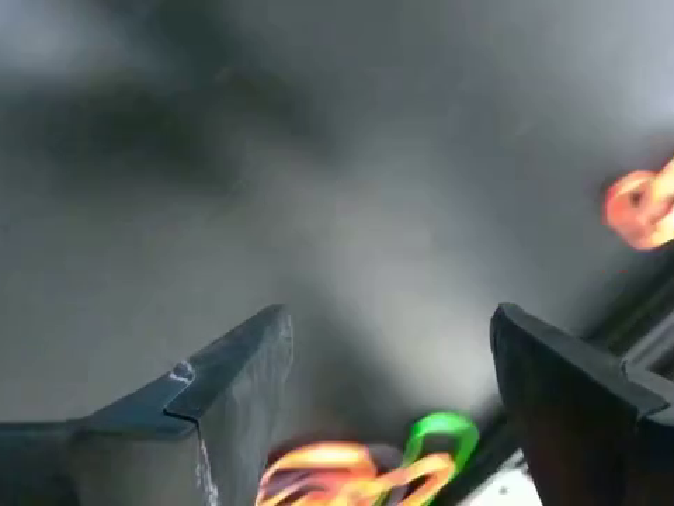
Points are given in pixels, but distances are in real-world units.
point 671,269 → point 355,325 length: 16.8 centimeters
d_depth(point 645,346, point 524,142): 6.2 centimeters
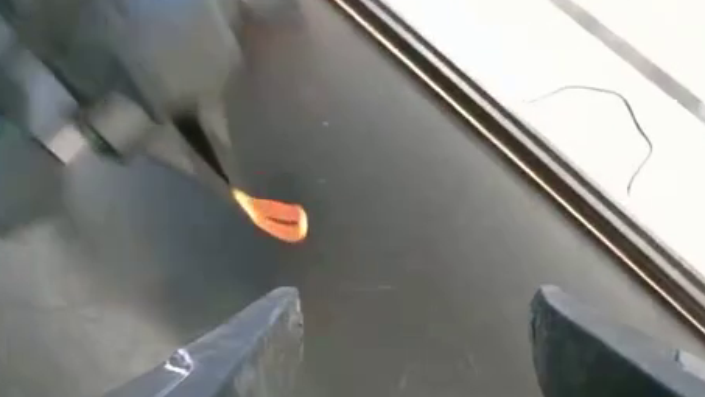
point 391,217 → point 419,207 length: 2.2 centimeters
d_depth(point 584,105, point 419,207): 109.1 centimeters
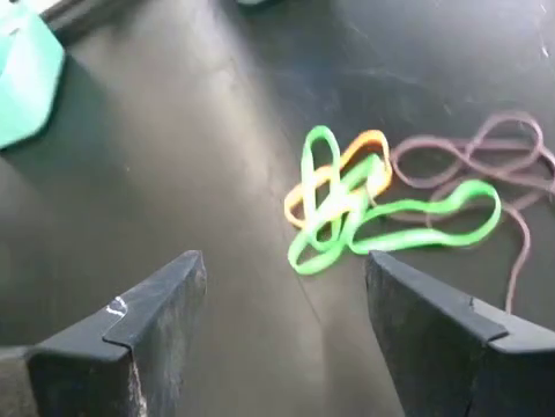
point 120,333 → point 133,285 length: 20.0 centimeters
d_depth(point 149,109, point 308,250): 11.2 centimeters
